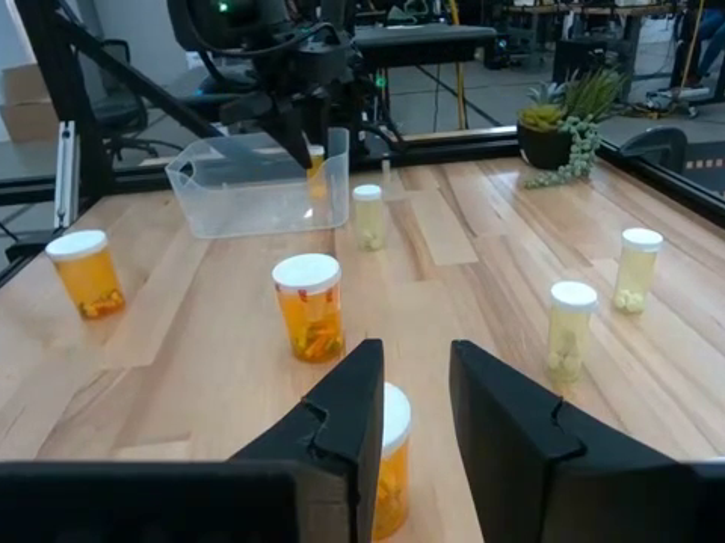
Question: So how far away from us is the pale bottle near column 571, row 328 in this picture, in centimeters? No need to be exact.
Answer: It's roughly 29 cm from the lens.

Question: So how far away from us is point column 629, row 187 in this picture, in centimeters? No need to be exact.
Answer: It's roughly 59 cm from the lens.

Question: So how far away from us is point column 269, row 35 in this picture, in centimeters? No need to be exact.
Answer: It's roughly 50 cm from the lens.

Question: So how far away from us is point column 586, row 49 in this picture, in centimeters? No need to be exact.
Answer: It's roughly 400 cm from the lens.

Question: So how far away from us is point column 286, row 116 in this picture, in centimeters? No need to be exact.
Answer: It's roughly 53 cm from the lens.

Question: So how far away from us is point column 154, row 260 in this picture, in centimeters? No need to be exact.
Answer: It's roughly 51 cm from the lens.

